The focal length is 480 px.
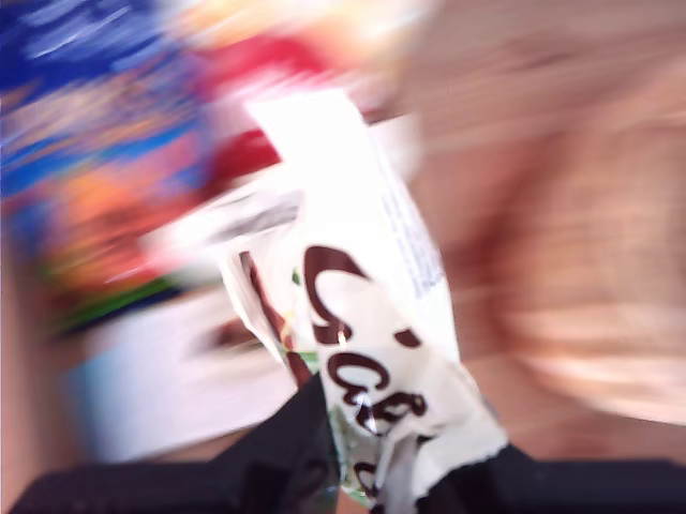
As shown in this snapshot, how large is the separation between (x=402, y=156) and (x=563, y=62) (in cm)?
15.1

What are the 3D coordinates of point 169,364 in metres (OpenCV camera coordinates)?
(-0.107, 0.061, 0.289)

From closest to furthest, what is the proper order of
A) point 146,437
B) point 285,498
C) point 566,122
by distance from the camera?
point 285,498 < point 146,437 < point 566,122

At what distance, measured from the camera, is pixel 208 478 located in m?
0.056

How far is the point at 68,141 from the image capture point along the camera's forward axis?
0.291 metres

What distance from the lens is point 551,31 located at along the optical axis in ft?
1.213

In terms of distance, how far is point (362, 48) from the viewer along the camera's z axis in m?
0.338

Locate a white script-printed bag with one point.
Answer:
(370,332)

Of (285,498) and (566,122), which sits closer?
(285,498)

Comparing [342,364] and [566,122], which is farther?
[566,122]

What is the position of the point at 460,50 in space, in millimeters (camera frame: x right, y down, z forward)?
(80, -154, 354)

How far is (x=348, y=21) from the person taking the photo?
337 mm

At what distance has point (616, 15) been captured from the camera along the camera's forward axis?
38.2cm

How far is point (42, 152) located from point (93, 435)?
16.8cm

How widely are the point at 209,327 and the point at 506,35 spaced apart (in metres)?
0.297

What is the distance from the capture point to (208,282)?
0.299 meters

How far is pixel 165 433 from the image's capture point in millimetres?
284
